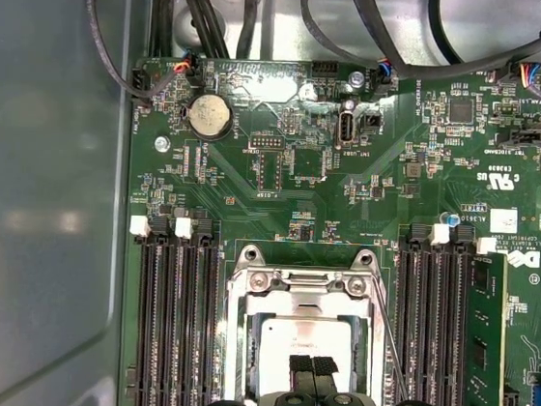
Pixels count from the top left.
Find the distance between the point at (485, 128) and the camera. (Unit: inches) Approximately 7.2 in.
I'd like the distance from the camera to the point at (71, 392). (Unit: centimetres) Close to 15.1 cm.
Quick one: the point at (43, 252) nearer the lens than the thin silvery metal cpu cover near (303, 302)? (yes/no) Yes.
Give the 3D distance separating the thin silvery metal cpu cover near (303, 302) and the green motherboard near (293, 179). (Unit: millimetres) Estimated: 59 mm.
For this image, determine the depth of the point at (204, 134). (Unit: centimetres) 18.5 cm.
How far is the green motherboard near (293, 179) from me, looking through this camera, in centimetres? I'd say 18.8 cm.
